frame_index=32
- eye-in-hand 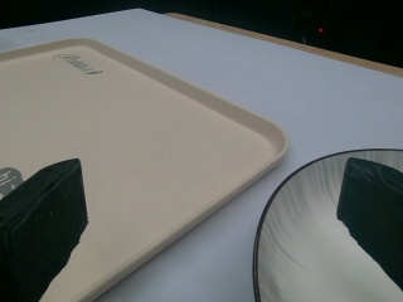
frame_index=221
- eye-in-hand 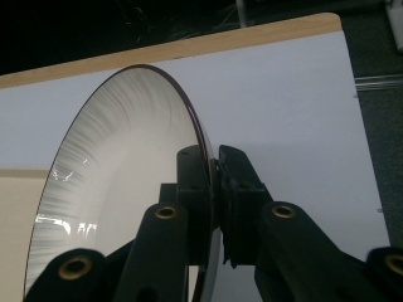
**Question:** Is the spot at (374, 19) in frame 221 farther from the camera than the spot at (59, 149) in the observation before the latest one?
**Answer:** Yes

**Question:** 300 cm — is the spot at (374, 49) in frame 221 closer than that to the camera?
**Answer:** Yes

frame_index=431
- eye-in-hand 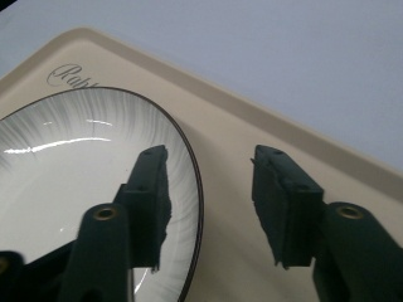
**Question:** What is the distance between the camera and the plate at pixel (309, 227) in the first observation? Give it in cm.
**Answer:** 14.5 cm

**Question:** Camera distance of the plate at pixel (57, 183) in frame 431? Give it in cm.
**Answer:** 18.2 cm

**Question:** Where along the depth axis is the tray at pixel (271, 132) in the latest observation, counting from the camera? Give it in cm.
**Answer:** 16.3 cm

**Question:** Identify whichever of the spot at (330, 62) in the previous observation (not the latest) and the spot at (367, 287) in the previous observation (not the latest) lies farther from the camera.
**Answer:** The spot at (330, 62) in the previous observation (not the latest)

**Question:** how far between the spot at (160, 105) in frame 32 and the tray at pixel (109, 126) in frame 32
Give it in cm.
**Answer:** 5.6 cm

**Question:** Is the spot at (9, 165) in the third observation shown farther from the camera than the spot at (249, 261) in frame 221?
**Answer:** Yes

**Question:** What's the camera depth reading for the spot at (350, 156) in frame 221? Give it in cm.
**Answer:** 23.7 cm

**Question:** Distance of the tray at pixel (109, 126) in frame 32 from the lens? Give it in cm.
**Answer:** 23.2 cm

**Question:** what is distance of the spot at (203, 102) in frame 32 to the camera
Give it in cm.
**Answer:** 26.2 cm

